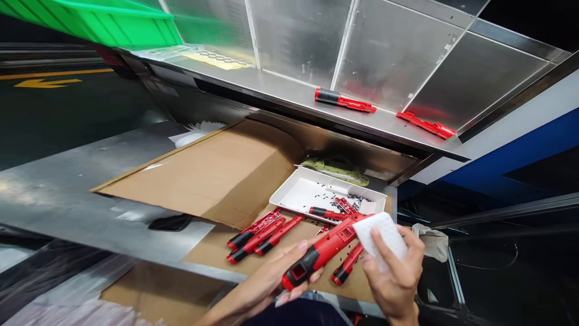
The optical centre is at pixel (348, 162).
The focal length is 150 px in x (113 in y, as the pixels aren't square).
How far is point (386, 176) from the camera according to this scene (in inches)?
29.41

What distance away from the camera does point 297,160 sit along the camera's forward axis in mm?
676

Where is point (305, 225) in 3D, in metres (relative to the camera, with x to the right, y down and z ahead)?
(-0.146, 0.282, 0.500)

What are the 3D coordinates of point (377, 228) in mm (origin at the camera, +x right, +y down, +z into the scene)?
(43, 132, 221)

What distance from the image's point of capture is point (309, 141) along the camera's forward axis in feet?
2.18

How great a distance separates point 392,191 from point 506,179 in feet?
1.55

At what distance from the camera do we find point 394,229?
0.730ft

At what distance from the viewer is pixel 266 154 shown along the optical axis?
1.649 feet

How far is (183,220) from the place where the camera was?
422 mm

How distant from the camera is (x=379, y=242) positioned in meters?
0.21

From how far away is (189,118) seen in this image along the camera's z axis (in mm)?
646

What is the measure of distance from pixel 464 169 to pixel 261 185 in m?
0.78

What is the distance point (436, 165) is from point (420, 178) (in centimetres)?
12.4

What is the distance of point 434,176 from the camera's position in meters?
0.66

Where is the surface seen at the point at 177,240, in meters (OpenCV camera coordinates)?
(-0.464, 0.279, 0.399)

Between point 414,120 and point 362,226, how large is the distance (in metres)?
0.38
